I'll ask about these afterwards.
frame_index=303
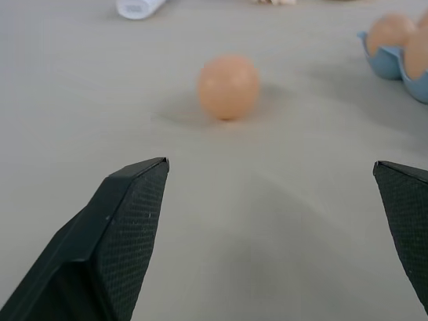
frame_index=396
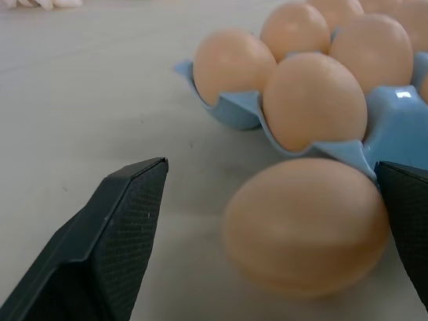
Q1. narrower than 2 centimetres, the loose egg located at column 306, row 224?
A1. no

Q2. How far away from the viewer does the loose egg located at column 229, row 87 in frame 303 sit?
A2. about 19.2 centimetres

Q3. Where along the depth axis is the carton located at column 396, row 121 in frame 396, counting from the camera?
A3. about 12.0 centimetres

